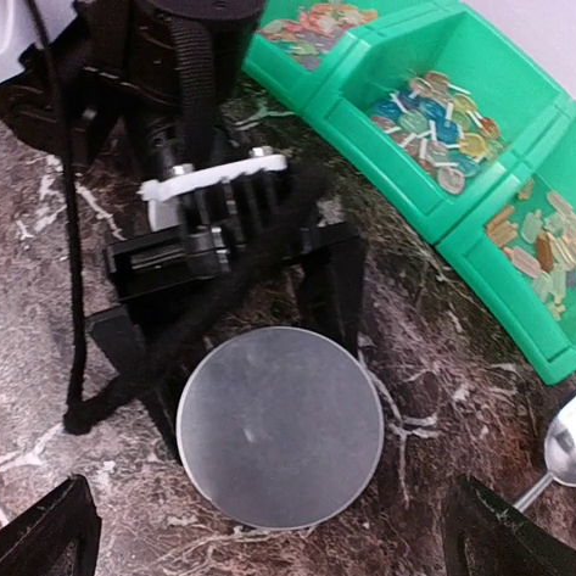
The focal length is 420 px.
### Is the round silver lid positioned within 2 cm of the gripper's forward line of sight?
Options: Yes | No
No

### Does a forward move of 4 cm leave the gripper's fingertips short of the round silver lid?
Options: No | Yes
Yes

